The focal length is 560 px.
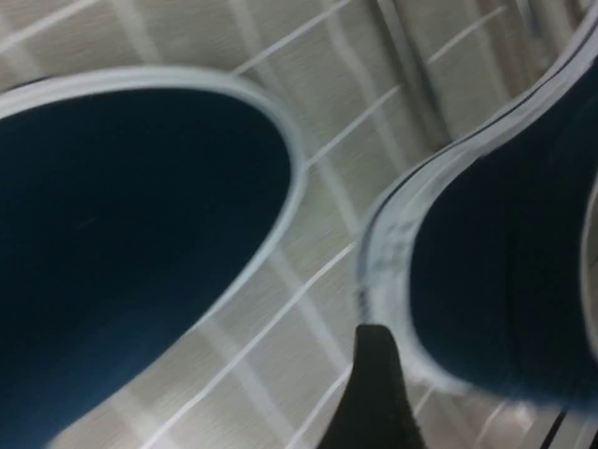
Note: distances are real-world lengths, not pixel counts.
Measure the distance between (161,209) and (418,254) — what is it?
10.0 centimetres

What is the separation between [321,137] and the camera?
0.825 ft

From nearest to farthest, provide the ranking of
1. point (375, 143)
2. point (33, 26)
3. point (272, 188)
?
point (33, 26) < point (272, 188) < point (375, 143)

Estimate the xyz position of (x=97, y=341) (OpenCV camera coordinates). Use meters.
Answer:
(-0.070, 0.040, 0.195)

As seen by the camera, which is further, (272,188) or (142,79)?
(272,188)

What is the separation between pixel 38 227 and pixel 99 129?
0.039 meters

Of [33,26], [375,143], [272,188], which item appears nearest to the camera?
[33,26]

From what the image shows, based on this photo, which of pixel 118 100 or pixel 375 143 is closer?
pixel 118 100

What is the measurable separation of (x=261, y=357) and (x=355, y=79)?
0.434 ft

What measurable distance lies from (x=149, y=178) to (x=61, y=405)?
0.083 m

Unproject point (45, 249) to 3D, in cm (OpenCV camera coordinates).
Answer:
(-8.3, 0.8, 18.7)

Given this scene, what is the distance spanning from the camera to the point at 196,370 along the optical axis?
22.6cm

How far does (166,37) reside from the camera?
212 mm

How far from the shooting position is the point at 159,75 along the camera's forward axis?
0.207m

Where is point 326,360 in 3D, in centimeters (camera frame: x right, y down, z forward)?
(1.3, 6.3, 26.0)

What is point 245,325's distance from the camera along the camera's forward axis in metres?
0.236

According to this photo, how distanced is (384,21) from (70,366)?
201 millimetres

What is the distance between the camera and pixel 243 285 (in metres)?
0.235

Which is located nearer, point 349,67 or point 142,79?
point 142,79

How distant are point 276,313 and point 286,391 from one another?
3.5 cm

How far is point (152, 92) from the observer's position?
204mm

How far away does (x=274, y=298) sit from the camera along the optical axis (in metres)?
0.243

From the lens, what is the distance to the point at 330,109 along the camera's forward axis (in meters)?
0.253
